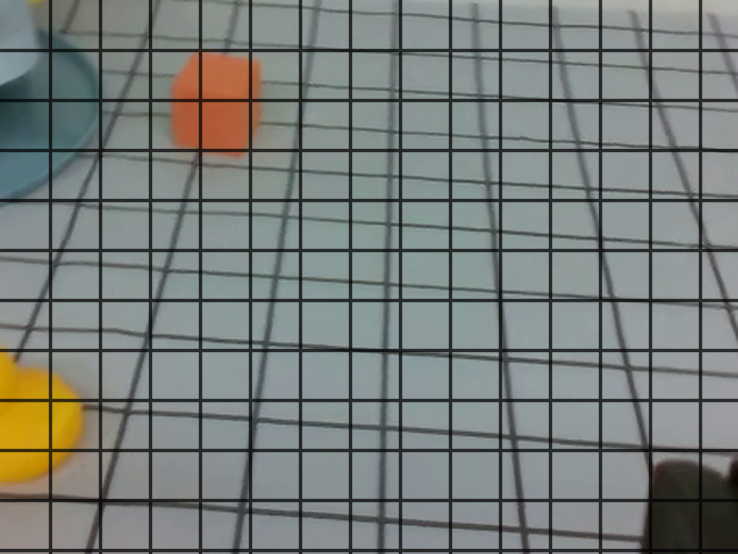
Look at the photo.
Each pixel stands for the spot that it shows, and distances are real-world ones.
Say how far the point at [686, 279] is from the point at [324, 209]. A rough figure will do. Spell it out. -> sixteen centimetres
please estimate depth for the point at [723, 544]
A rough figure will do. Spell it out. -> nine centimetres
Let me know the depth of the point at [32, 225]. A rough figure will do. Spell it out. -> forty-four centimetres
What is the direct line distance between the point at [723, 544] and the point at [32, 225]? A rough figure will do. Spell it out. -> thirty-nine centimetres
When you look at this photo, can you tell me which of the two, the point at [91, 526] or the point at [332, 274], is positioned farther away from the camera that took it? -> the point at [332, 274]
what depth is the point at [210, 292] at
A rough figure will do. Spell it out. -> forty-one centimetres
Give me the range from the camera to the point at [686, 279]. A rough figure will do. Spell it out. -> forty-four centimetres
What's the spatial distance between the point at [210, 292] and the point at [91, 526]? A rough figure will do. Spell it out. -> eleven centimetres
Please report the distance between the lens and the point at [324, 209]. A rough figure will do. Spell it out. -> forty-six centimetres
